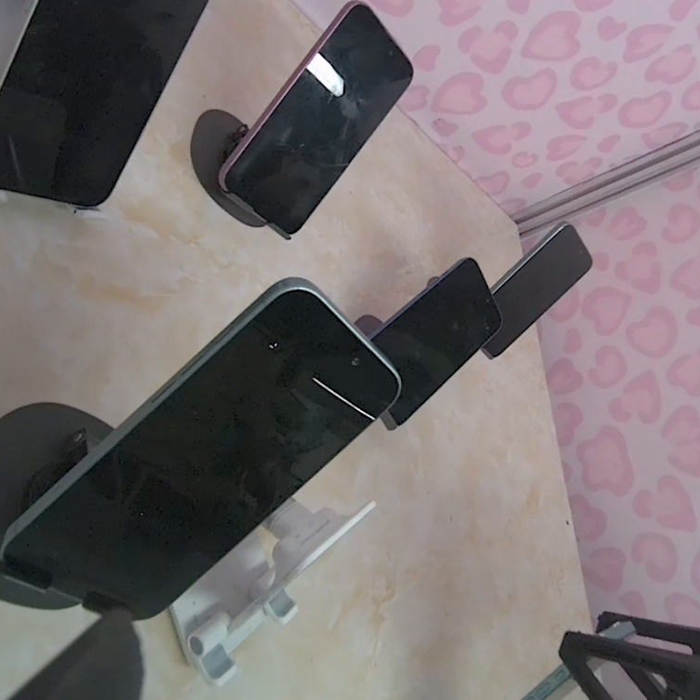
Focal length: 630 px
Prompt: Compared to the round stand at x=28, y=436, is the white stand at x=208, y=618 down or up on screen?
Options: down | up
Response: down

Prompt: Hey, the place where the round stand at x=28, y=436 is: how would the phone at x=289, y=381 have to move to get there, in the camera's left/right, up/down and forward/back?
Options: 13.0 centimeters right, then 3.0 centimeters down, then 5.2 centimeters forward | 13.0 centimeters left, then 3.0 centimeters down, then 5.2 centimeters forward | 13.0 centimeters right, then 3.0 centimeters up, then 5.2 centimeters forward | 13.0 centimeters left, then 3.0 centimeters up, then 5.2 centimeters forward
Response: 13.0 centimeters left, then 3.0 centimeters down, then 5.2 centimeters forward

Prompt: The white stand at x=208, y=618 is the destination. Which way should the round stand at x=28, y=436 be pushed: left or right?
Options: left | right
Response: right

